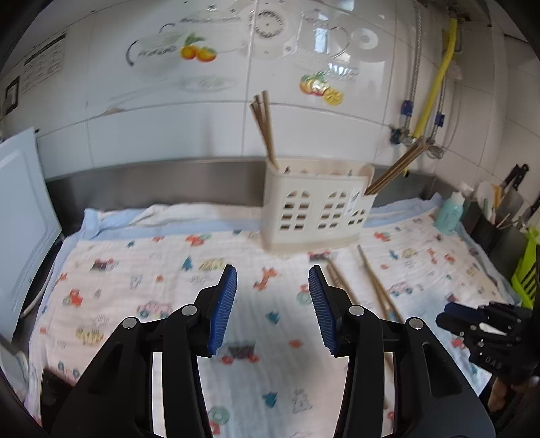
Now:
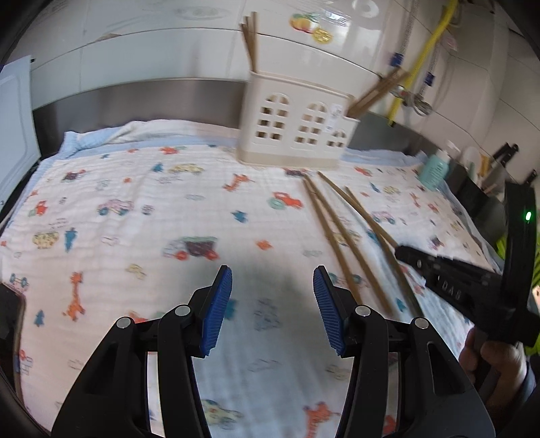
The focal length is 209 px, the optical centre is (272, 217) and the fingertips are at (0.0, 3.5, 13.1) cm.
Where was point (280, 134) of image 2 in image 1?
[303, 225]
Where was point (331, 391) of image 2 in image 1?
out of view
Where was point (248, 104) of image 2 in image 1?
[269, 195]
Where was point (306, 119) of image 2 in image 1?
[327, 207]
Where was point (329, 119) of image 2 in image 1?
[349, 202]
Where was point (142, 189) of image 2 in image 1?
[177, 292]
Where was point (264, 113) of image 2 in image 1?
[286, 208]
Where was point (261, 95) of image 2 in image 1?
[282, 193]
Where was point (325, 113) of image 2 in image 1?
[345, 198]
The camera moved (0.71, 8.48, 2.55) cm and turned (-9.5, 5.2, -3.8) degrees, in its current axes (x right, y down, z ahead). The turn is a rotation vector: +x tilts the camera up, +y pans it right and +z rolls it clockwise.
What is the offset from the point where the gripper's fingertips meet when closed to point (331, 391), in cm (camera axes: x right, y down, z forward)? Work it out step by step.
Match in image 1: out of view, so can't triangulate
Depth ≈ 11.4 cm
Right of the camera ≈ 4.5 cm
Down from the camera ≈ 13.5 cm
From the fingertips = (right, down, depth) - fingertips = (4.5, 13.5, 11.4) - (0.0, 3.5, 13.1) = (4.5, 10.0, -1.7) cm
If I closed now, would that point be between the fingertips? no
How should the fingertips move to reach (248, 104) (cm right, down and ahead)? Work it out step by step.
Match in image 1: (269, 195)
Lens distortion: too large to triangulate
Depth ≈ 26.3 cm
Right of the camera ≈ -3.4 cm
Down from the camera ≈ -16.1 cm
From the fingertips = (right, down, depth) - fingertips = (-3.4, -16.1, 26.3) - (0.0, 3.5, 13.1) = (-3.4, -19.6, 13.2) cm
If I closed now, would that point be between the fingertips? no
